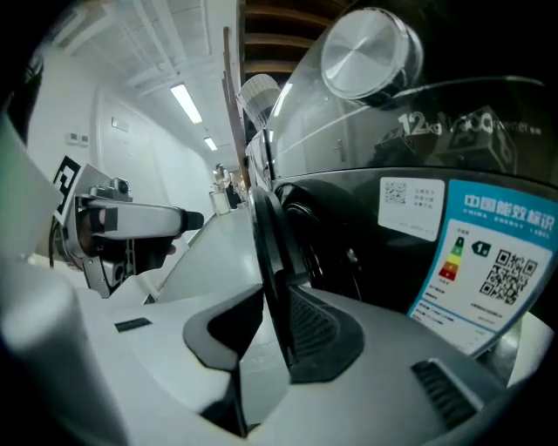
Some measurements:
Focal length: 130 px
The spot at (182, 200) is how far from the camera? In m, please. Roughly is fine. 2.1 m from the camera.
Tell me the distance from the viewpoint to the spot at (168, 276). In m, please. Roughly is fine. Around 1.2 m.
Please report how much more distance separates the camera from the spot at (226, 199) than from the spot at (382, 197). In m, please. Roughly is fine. 4.0 m, approximately.
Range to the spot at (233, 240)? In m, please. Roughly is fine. Roughly 1.9 m.
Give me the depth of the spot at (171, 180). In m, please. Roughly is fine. Maybe 1.8 m.
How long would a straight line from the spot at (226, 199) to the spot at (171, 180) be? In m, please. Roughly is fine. Around 2.3 m, point to point.
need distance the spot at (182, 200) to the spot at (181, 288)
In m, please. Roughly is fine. 1.6 m or so.
